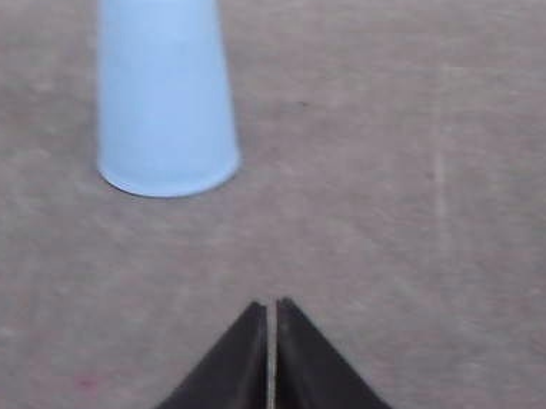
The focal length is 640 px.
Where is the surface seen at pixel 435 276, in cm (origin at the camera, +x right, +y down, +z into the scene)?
(7.7, 3.4, 31.1)

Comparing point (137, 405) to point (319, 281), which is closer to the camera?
point (137, 405)

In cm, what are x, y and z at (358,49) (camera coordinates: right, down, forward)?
(7.1, -12.9, 53.1)

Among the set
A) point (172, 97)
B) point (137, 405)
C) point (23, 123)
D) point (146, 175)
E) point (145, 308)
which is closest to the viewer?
point (137, 405)

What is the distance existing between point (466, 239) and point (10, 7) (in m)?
0.459

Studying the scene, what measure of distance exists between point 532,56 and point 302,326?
487 millimetres

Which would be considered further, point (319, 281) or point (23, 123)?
point (23, 123)

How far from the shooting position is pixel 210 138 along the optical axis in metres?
0.346

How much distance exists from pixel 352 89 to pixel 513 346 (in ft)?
0.801

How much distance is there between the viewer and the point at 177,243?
0.323 metres

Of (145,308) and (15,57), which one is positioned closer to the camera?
(145,308)

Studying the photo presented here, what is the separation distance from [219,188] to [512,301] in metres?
0.163

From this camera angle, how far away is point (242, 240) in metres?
0.327

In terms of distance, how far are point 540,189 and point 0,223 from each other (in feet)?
0.970

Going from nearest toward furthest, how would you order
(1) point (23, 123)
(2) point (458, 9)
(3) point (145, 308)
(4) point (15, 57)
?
(3) point (145, 308) → (1) point (23, 123) → (4) point (15, 57) → (2) point (458, 9)

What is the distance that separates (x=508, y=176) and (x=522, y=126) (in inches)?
2.61

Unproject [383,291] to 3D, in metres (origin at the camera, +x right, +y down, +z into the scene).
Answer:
(0.051, 0.040, 0.301)

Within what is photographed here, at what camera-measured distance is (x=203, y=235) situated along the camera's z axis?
1.080 ft

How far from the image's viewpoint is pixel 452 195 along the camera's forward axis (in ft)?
1.195

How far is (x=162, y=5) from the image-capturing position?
0.967 feet

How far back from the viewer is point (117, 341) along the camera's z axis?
27.1cm

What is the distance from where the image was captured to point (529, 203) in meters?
0.360

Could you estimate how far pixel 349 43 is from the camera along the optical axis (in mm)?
539
